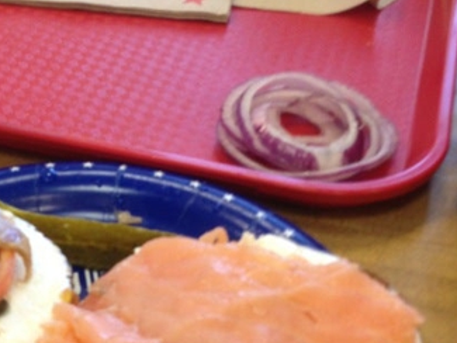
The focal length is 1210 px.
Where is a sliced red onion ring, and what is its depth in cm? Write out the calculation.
Pixel: (318, 108)
Edge pixels: (221, 115), (395, 141)
Size in pixels = √((395 - 221)² + (141 - 115)²) = 176 px
Physical size ≈ 7.4 cm
Distance from the camera = focal length · physical size / size in pixels = 1210 · 7.4 / 176 = 50.9 cm
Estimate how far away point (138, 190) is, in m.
0.455
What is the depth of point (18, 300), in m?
0.372
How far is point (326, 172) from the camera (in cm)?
47.9
